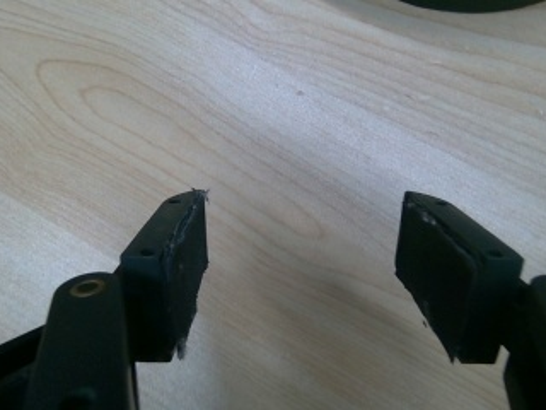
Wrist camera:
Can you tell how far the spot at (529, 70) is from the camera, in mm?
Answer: It's 138 mm away.
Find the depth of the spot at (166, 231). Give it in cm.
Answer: Depth: 7.7 cm.
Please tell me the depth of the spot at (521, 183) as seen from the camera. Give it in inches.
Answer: It's about 5.2 in away.
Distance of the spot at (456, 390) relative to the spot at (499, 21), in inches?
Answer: Straight line: 5.3 in.
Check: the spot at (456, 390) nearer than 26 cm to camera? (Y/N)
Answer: Y
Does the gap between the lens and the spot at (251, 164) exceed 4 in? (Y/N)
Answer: Y
